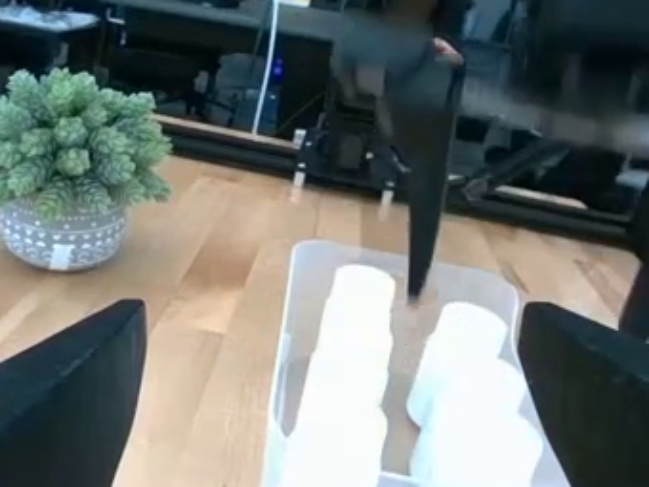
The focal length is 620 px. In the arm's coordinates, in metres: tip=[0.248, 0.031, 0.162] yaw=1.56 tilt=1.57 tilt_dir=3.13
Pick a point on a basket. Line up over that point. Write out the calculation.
Basket: at (298, 283)
Spot straight below the gripper: below the picture
Error right in the picture ≈ 0.038 m
Error up in the picture ≈ 0.264 m
Picture right, in the arm's axes = (cos(yaw), sin(yaw)) = (cos(1.56), sin(1.56)) = (0.011, 1.000)
Picture up, in the arm's axes = (-sin(yaw), cos(yaw)) = (-1.000, 0.011)
Move = error right · picture right + error up · picture up = 0.038 · (0.011, 1.000) + 0.264 · (-1.000, 0.011) = (-0.264, 0.041) m
Goal = tip + move = (0.248, 0.031) + (-0.264, 0.041) = (-0.016, 0.072) m
Distance to move = √((-0.264)² + 0.041²) = 0.267 m
Already lined up (within 0.02 m)? 0.267 ≥ 0.02, so no
